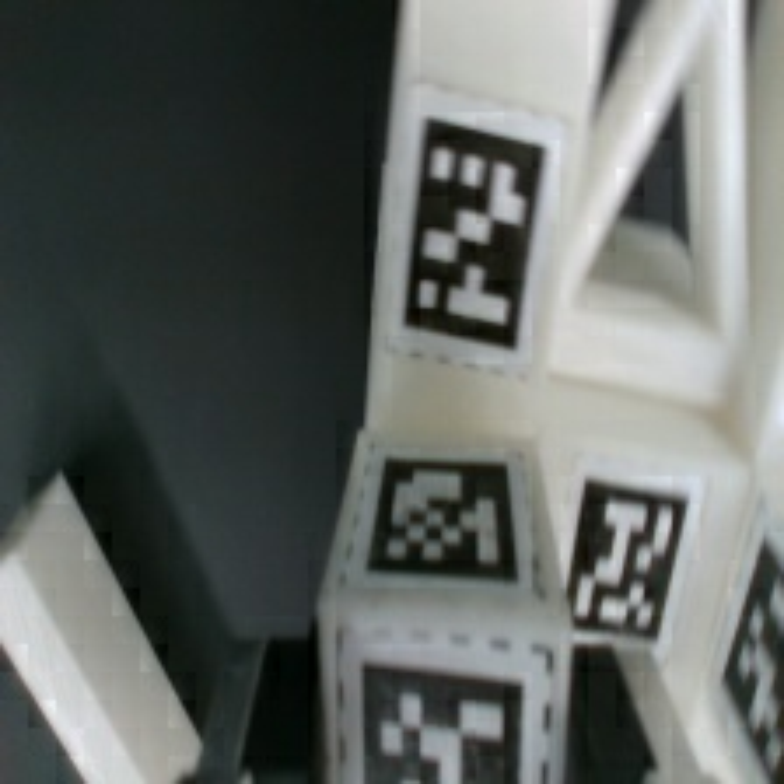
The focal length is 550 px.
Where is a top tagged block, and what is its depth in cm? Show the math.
Pixel: (470, 222)
Edges: (386, 216), (548, 242)
Apparent size = sqrt((548 - 386)**2 + (242 - 216)**2) = 164 px
Actual size ~ 3.6 cm
Distance from the camera = focal length * actual size / apparent size = 550 * 3.6 / 164 = 12.1 cm
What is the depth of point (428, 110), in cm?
11.6
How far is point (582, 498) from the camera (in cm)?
13.2
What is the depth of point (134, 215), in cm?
18.9
